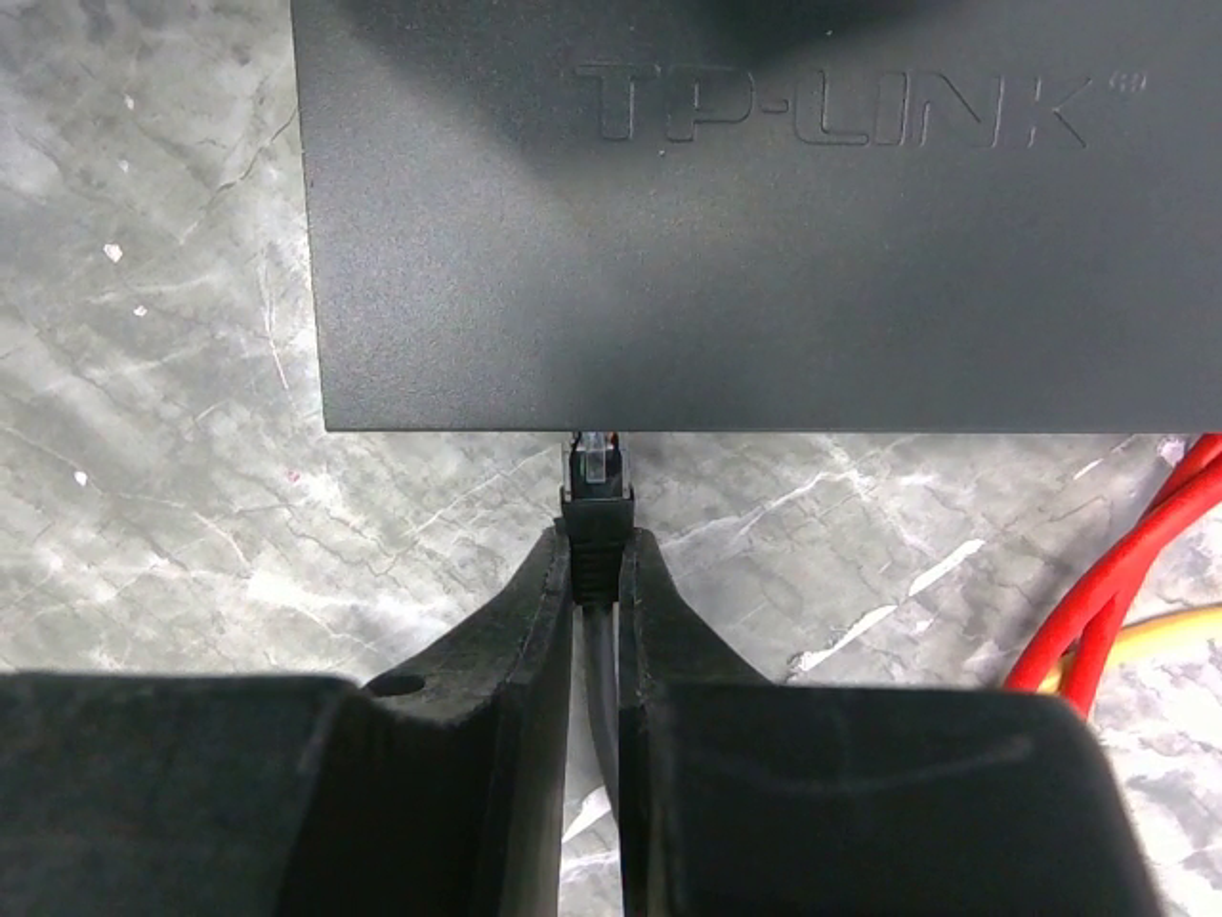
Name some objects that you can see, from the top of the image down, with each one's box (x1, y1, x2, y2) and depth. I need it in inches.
red cable: [1006, 434, 1222, 713]; 5.6 in
yellow cable: [1039, 604, 1222, 693]; 6.3 in

